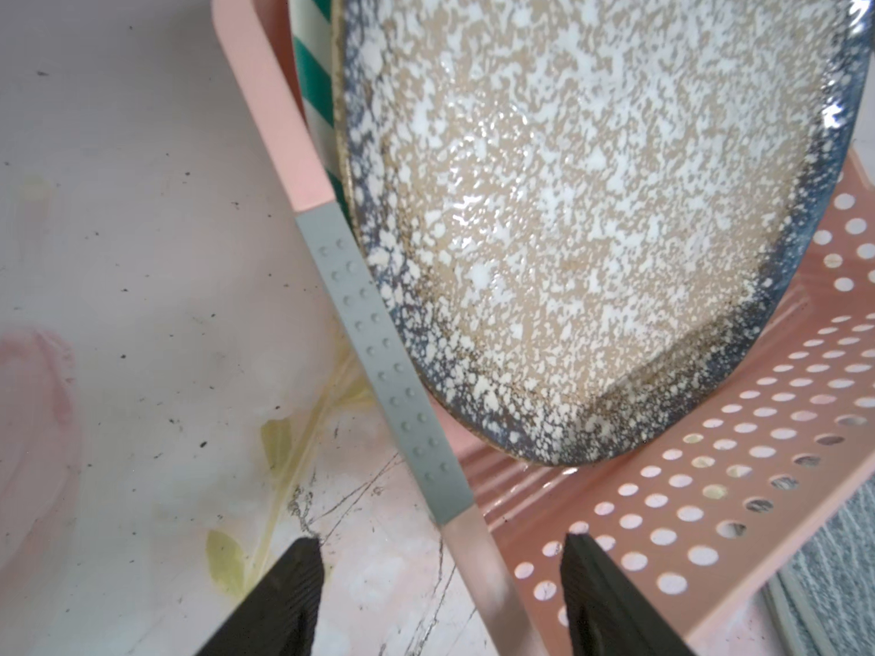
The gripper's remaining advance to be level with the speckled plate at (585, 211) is 3.9in.
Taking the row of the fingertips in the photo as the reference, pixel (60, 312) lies above it.
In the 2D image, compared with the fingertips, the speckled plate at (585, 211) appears higher.
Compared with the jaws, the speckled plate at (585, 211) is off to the right.
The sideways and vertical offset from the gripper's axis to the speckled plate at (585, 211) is 2.2in right and 2.4in up.
